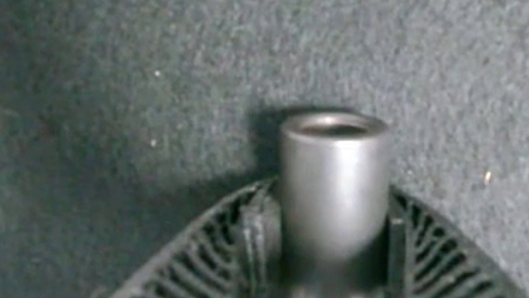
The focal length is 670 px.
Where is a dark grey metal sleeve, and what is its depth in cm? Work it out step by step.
Pixel: (334, 153)
Edges: (283, 226), (384, 226)
Span in pixels = 384 - 283 = 101 px
Physical span ≈ 1.7 cm
Depth = focal length × physical span / span in pixels = 670 × 1.7 / 101 = 11.3 cm
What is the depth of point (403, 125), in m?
0.131
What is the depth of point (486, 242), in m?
0.129
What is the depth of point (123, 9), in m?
0.140
